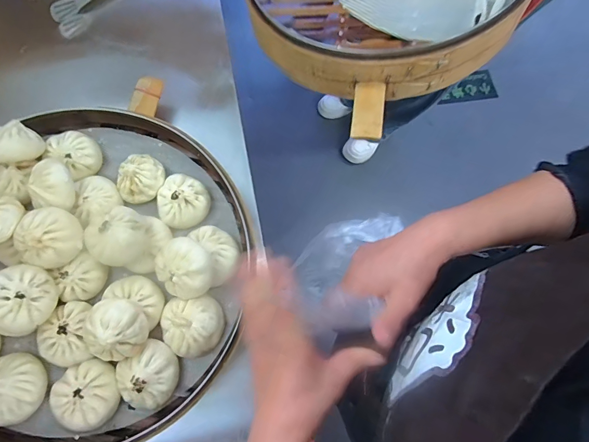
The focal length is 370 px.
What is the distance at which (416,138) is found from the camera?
1.709m

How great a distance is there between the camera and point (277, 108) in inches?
63.35

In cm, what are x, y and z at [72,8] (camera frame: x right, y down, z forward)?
(-45.0, -43.0, 71.2)

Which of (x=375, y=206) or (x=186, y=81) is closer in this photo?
(x=186, y=81)

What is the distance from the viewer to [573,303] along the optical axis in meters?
0.256

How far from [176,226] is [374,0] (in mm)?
537

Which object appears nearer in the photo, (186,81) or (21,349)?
(21,349)

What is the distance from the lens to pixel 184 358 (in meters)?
0.527

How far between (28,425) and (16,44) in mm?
694

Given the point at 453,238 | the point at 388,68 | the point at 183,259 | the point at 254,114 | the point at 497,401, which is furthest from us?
the point at 254,114

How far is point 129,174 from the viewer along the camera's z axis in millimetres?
554

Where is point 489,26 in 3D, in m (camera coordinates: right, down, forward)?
(0.292, -0.295, 0.600)

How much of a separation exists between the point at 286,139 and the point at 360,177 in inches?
13.99

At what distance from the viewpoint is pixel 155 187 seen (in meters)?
0.565

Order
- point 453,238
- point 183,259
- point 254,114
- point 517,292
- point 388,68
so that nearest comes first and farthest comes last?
point 517,292 < point 453,238 < point 183,259 < point 388,68 < point 254,114

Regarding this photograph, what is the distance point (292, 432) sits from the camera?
12.42 inches

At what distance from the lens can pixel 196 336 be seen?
0.505m

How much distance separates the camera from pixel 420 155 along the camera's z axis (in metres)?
1.720

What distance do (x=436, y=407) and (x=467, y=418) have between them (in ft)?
0.090

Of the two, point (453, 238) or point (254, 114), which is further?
point (254, 114)

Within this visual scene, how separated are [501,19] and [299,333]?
573 millimetres

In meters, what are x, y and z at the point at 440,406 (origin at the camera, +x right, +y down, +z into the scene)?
(0.103, 0.132, 0.278)

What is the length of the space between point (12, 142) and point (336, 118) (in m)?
1.341
